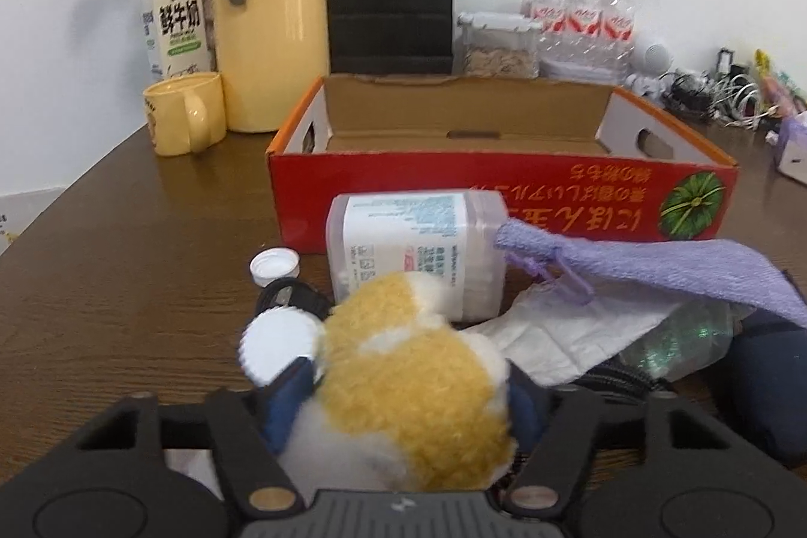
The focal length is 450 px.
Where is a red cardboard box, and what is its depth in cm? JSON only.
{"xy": [592, 161], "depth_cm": 25.2}
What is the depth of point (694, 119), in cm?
64.2
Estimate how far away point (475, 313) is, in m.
0.222
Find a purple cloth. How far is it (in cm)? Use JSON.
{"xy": [725, 270], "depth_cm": 15.2}
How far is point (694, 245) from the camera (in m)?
0.192
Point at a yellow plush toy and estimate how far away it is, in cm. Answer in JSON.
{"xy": [409, 405], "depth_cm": 11.3}
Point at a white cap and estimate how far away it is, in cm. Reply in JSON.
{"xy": [273, 264], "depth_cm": 26.7}
